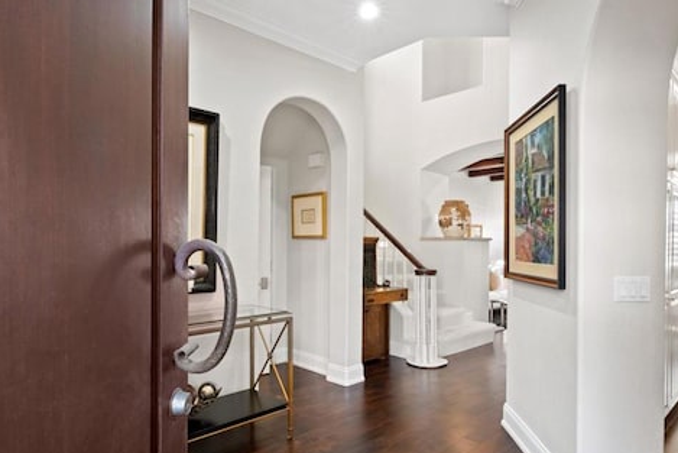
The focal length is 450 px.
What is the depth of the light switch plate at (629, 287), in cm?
207.4
